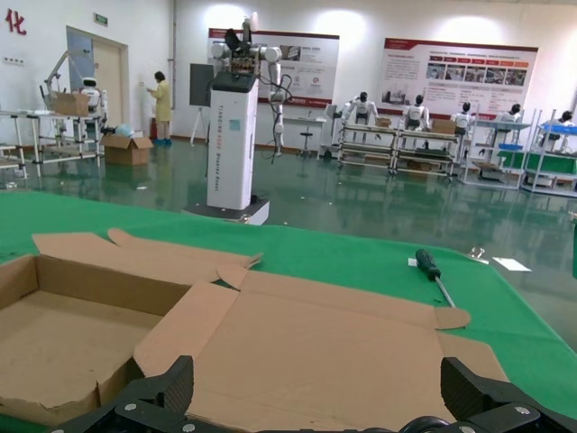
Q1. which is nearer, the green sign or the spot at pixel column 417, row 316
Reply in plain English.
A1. Of the green sign and the spot at pixel column 417, row 316, the one in front from the camera's view is the spot at pixel column 417, row 316.

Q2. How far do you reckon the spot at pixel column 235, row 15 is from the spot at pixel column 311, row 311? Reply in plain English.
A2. The direct distance between the spot at pixel column 235, row 15 and the spot at pixel column 311, row 311 works out to 7.01 m.

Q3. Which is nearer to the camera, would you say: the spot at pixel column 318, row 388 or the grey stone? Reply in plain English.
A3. There isn't a grey stone in this view.

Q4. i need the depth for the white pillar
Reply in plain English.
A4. Along the camera's viewing axis, the white pillar is 2.46 m out.

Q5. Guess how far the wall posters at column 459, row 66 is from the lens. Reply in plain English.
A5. The distance from the camera to the wall posters at column 459, row 66 comes out to 6.02 m.

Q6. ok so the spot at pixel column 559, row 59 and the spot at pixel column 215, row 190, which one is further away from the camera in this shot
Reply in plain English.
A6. When the spot at pixel column 559, row 59 and the spot at pixel column 215, row 190 are compared by camera distance, the farther is the spot at pixel column 559, row 59.

